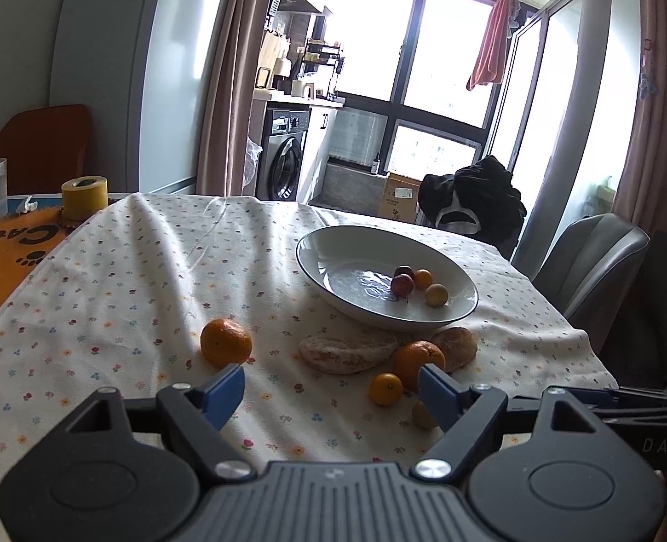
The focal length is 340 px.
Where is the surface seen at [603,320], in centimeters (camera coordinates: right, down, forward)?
(105.1, 17.9, 101.4)

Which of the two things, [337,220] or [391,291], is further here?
[337,220]

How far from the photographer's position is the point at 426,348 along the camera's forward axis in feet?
0.85

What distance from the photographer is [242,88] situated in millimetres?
1172

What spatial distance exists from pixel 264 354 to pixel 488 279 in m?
0.38

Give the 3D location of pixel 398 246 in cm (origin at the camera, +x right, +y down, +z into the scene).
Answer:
(8.6, -3.3, 45.2)

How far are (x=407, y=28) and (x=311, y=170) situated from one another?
1507 mm

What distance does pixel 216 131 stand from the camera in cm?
115.6

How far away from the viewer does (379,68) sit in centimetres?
254.5

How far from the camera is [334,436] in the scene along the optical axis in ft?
0.70

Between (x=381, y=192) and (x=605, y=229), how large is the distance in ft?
6.56

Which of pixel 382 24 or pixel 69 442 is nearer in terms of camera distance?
pixel 69 442

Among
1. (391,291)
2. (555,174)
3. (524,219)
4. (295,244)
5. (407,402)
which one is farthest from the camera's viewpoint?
(524,219)

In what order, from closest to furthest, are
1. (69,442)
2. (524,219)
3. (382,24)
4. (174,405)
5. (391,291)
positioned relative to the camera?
(69,442) → (174,405) → (391,291) → (524,219) → (382,24)

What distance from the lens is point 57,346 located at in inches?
8.24

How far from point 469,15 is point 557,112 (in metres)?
1.54

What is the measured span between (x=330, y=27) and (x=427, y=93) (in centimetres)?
104.4

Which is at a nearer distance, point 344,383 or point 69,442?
point 69,442

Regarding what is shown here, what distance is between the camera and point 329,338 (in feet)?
0.93

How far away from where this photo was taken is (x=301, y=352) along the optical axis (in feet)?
0.89

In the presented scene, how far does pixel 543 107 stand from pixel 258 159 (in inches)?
61.85

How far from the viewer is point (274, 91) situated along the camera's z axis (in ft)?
5.09

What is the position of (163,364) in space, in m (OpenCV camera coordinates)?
(-0.132, 0.071, 0.234)
